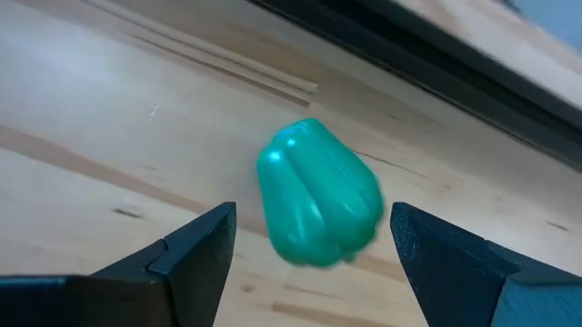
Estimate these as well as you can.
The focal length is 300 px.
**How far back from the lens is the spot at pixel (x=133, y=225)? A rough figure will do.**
14 centimetres

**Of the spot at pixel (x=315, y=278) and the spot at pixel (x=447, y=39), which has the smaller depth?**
the spot at pixel (x=447, y=39)

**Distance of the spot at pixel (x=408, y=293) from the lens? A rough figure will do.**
18 centimetres

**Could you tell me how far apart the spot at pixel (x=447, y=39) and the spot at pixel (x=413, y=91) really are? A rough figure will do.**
3 centimetres

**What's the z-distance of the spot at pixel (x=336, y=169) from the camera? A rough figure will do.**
12 centimetres

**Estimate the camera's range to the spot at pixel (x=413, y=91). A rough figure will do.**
14 centimetres

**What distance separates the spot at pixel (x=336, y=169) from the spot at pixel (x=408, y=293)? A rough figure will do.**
11 centimetres

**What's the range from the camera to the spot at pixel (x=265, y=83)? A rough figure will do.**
13 centimetres

